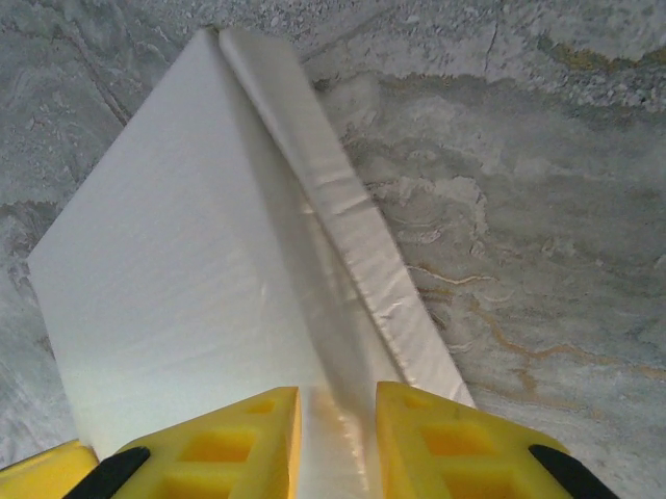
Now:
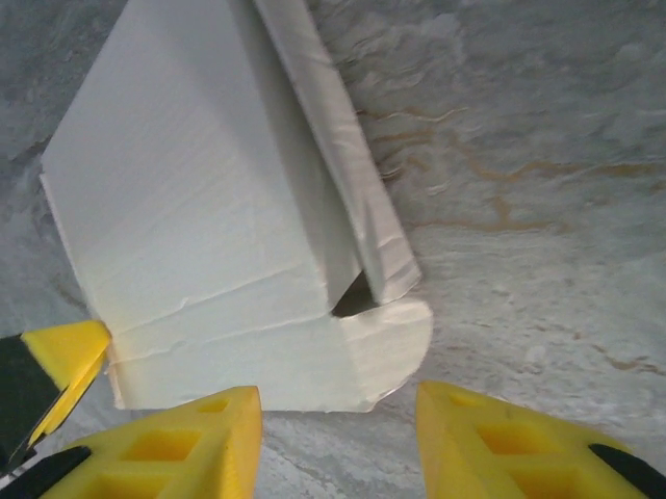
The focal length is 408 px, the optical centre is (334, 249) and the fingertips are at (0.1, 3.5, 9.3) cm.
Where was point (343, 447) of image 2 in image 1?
out of view
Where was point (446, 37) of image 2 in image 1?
[466, 202]
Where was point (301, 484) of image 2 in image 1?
out of view
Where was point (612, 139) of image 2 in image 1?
[650, 343]
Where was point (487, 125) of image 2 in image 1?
[512, 299]
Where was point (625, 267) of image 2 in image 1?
[660, 463]
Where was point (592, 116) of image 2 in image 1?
[629, 316]
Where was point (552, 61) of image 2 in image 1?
[584, 253]
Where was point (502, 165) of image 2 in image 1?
[528, 341]
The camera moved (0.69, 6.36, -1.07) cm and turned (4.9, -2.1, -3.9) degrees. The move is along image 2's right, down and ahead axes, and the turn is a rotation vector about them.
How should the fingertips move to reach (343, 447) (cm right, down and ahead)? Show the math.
Same point in image 1: out of view, so can't triangulate
Depth ~ 17.4 cm
Right of the camera = (x - centre x) * depth / focal length = (343 - 334) * 17.4 / 408 = 0.4 cm
Down from the camera = (y - centre y) * depth / focal length = (447 - 249) * 17.4 / 408 = 8.4 cm
Offset = (right, down, depth) - fingertips = (0.4, 8.4, 17.4) - (0.1, 3.5, 9.3) = (0.3, 4.9, 8.1) cm
Is that point where the fingertips would close? no
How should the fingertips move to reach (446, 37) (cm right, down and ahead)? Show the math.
Same point in image 1: (466, 202)
Lens distortion: small
Corrected for the turn = (466, 202) rotated by (-4.9, 2.1, 3.9) degrees = (484, 246)
Shift in y = 246 - 37 = 209 px
Pixels from centre = 246 - 249 = -3 px
Depth = (focal length * move down - pixels from centre * move ahead) / shift = (408 * 6.36 - (-3) * (-1.07)) / 209 = (2594.88 - 3.21) / 209 = 2591.67 / 209 = 12.4 cm
Right of the camera = (x - centre x) * depth / focal length = (446 - 334) * 12.4 / 408 = 3.4 cm
Down from the camera = (y - centre y) * depth / focal length = (37 - 249) * 12.4 / 408 = -6.4 cm
Offset = (right, down, depth) - fingertips = (3.4, -6.4, 12.4) - (0.1, 3.5, 9.3) = (3.3, -9.9, 3.1) cm
Is that point where the fingertips would close? no
